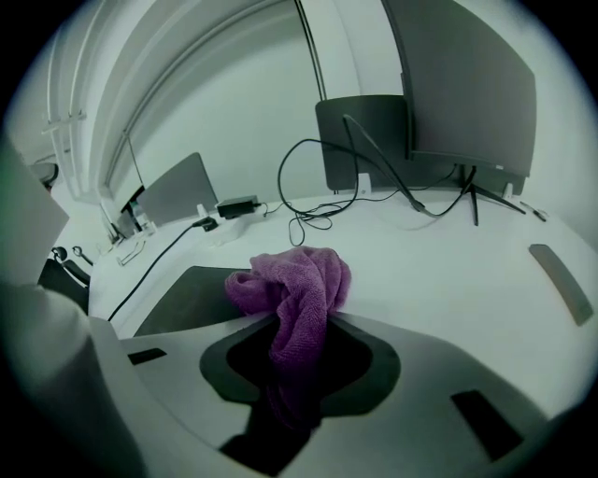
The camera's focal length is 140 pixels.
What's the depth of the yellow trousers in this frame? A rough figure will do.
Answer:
no yellow trousers visible
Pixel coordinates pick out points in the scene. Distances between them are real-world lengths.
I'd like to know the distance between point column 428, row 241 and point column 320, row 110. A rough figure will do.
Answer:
about 37 centimeters
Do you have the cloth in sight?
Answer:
yes
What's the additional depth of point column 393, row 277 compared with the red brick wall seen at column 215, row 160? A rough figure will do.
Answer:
not in the image
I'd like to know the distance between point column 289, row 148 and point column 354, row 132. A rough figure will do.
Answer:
about 38 centimeters
